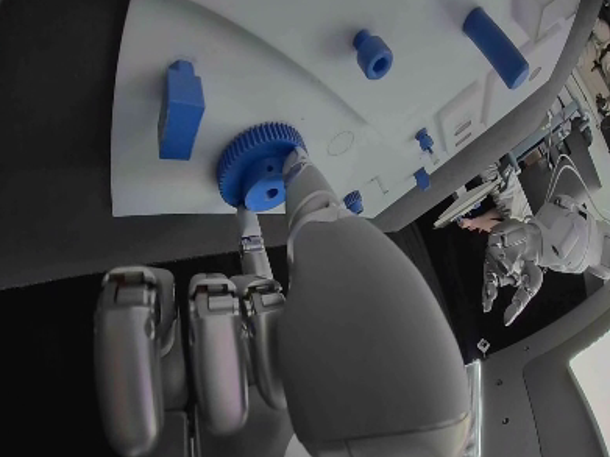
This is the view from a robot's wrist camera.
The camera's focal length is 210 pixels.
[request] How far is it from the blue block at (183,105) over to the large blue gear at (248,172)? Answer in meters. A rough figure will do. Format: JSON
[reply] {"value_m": 0.06}
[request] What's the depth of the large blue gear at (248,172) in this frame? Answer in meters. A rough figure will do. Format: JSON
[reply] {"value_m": 0.11}
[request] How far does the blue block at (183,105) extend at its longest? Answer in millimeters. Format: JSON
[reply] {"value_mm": 30}
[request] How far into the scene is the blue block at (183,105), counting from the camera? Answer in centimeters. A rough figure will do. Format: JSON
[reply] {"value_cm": 5}
